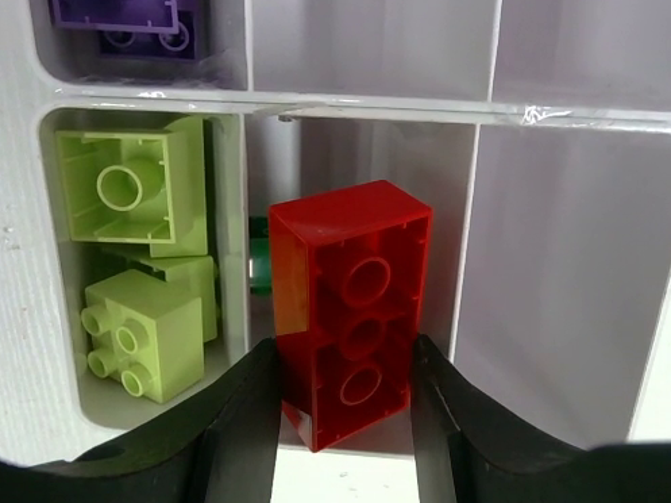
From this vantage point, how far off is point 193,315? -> 16.9 cm
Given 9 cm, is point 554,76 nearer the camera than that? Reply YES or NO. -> NO
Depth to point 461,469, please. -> 6.5 cm
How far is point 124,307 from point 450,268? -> 9.6 cm
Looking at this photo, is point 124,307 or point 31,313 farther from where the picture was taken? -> point 31,313
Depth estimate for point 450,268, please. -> 13.6 cm
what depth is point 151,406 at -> 16.7 cm
